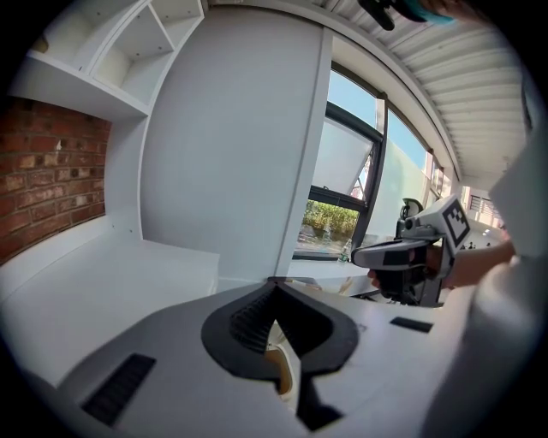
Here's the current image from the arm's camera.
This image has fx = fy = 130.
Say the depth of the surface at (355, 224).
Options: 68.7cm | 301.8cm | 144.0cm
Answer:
144.0cm
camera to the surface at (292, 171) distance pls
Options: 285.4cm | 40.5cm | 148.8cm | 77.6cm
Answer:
77.6cm
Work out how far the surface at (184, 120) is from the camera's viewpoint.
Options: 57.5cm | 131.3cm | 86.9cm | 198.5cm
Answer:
57.5cm
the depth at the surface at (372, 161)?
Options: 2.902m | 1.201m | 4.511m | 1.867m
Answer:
1.201m
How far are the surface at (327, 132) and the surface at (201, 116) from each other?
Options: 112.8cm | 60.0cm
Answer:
112.8cm
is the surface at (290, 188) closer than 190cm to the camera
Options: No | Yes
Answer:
Yes
